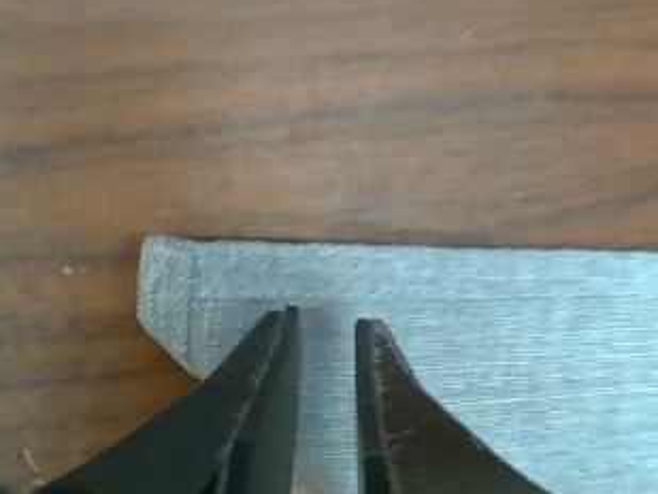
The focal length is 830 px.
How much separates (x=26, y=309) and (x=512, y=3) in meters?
0.116

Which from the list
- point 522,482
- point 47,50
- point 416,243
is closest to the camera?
point 522,482

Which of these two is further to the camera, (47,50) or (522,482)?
(47,50)

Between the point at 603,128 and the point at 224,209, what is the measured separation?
0.086 meters

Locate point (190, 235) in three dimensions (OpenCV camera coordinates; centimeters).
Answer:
(-2.7, -0.2, 16.4)

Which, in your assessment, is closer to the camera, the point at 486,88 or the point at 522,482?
the point at 522,482

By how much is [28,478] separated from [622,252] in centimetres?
13.2

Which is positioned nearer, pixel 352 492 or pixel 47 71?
pixel 47 71

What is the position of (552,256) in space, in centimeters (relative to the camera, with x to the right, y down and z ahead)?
(4.9, 0.2, 17.9)

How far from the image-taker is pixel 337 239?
0.170m

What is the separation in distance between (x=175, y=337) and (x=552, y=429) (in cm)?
8.5

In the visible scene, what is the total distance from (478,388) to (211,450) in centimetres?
9.9

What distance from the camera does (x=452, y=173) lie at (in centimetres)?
17.5

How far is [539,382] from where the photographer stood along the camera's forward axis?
0.181 meters

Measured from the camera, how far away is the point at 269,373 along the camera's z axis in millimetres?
115

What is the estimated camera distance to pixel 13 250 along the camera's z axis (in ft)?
0.514

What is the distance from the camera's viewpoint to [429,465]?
84 millimetres

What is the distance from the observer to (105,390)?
0.163 m

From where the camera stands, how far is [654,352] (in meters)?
0.188

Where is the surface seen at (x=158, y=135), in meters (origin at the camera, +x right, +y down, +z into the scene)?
(-0.033, -0.022, 0.160)

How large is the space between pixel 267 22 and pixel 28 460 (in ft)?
0.313

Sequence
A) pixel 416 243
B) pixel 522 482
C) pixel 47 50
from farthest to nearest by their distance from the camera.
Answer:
pixel 416 243 → pixel 47 50 → pixel 522 482

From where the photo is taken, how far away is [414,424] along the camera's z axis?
0.095 meters
